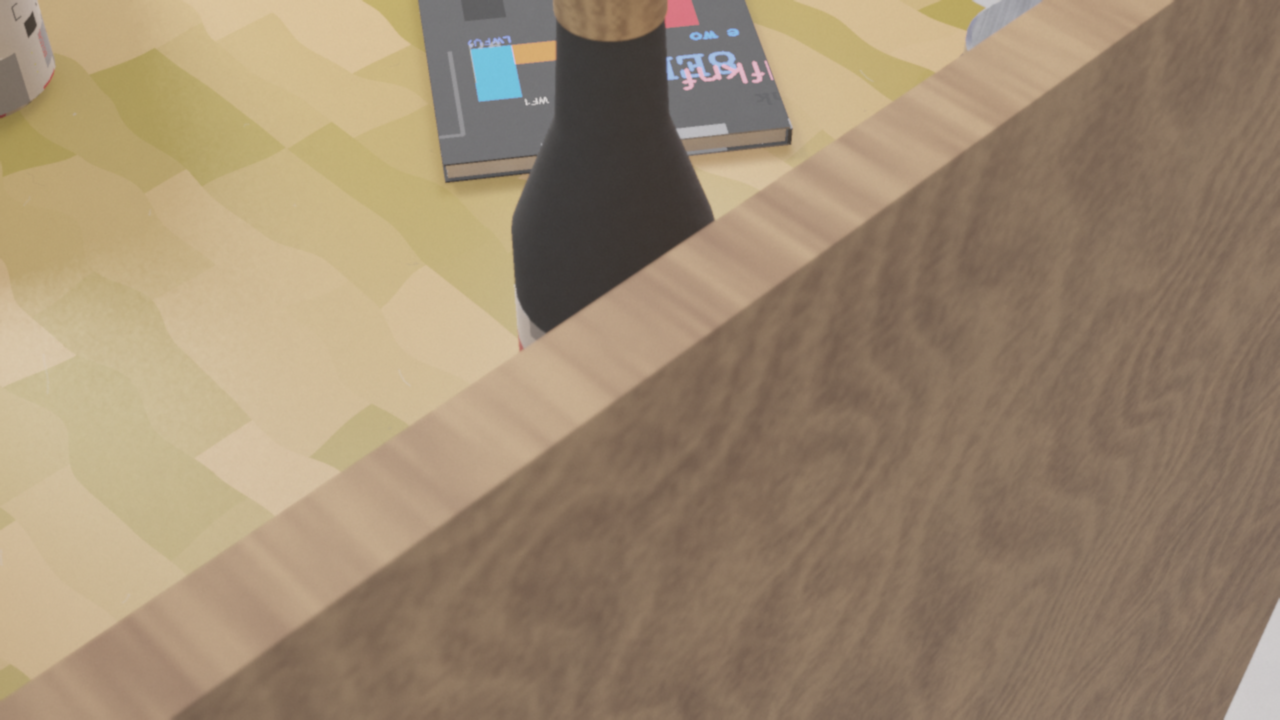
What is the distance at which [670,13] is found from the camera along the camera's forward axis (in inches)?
31.42

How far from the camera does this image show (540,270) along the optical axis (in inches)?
19.33

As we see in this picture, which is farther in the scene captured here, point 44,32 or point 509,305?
point 44,32

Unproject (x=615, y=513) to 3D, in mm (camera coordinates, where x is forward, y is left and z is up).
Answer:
(318, 5, -28)

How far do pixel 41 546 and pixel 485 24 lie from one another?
32.3 centimetres

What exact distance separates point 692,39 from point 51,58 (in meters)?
0.287

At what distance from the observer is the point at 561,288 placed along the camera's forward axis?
489 mm

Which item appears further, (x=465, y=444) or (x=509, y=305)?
(x=509, y=305)

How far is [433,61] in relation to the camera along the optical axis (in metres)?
0.772

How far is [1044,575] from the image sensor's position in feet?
1.804

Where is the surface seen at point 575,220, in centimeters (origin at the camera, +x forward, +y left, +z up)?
(47.8, 1.8, 3.9)

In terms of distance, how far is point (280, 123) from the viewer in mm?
758

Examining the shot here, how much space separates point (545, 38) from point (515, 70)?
2.7cm

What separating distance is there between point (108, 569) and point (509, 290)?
0.189 metres

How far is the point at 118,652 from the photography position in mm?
260

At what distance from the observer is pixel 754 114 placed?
0.747 m

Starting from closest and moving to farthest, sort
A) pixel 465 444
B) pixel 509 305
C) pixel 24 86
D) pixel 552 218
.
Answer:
pixel 465 444
pixel 552 218
pixel 509 305
pixel 24 86

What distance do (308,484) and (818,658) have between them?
0.244 m

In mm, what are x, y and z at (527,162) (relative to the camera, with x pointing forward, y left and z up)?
(733, 48, 84)

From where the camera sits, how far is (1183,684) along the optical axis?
32.74 inches

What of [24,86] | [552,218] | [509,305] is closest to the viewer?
[552,218]

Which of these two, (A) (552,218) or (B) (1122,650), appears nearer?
(A) (552,218)

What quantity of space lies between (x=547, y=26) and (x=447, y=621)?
1.752ft
